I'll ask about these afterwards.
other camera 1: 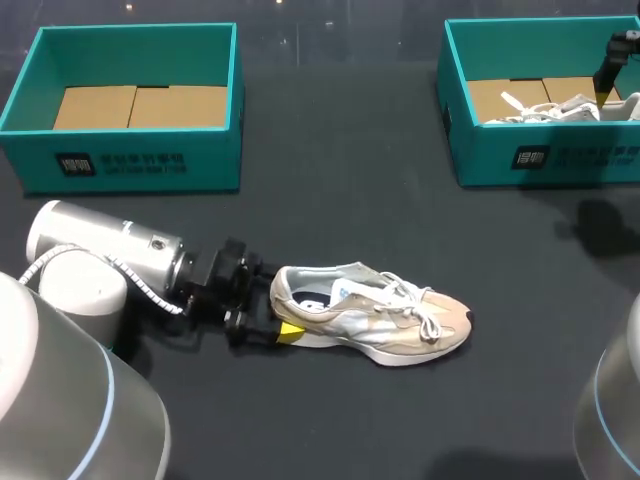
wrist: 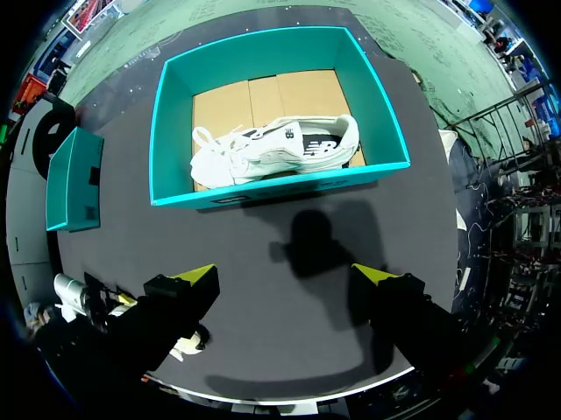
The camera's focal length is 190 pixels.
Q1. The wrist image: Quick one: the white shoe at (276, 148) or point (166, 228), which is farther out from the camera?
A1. Point (166, 228).

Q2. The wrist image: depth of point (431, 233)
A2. 333 mm.

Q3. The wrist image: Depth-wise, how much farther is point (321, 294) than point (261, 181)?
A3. 121 mm.

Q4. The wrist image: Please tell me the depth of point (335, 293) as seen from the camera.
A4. 332 mm.

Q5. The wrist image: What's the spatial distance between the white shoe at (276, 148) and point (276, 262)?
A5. 211 mm.

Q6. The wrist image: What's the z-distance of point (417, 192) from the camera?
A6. 341 mm.

